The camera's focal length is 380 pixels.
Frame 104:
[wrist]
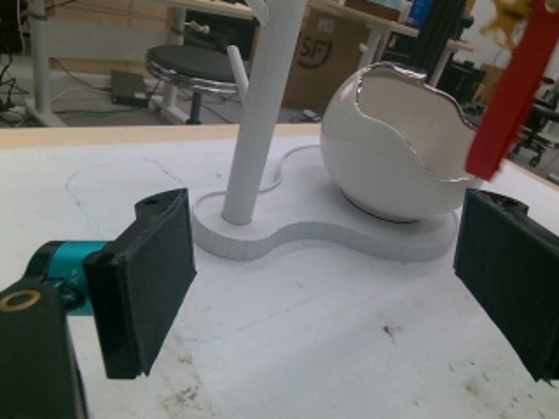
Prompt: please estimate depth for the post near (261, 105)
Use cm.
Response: 21 cm

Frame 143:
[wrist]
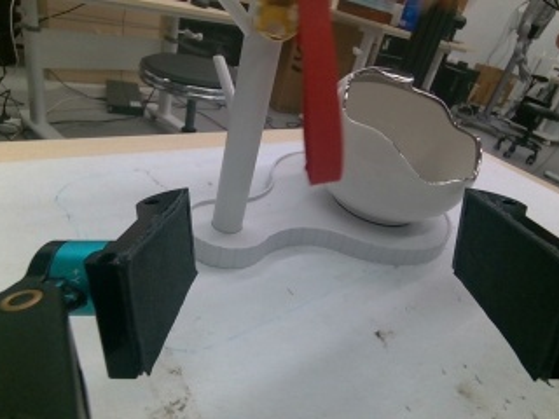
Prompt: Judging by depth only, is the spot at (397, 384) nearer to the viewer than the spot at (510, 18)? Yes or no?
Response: Yes

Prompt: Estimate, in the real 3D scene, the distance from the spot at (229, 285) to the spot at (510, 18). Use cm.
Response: 455 cm

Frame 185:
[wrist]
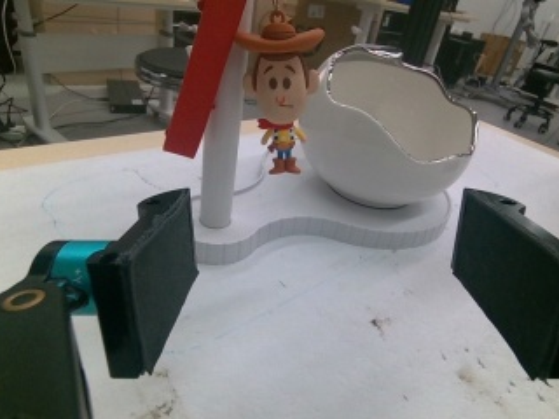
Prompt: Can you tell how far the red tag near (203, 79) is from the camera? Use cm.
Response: 18 cm

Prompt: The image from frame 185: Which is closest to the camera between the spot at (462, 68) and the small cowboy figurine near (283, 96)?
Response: The small cowboy figurine near (283, 96)

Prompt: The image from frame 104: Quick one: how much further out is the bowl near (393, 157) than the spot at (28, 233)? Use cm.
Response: 4 cm

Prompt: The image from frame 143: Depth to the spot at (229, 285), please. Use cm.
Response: 23 cm

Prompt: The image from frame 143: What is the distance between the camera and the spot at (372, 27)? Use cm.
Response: 225 cm

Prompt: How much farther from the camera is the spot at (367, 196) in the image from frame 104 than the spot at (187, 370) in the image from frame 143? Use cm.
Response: 11 cm

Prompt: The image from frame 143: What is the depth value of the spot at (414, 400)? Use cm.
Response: 19 cm

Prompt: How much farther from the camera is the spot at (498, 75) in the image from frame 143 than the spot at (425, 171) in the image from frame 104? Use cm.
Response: 366 cm

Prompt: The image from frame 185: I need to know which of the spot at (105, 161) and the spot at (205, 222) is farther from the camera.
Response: The spot at (105, 161)

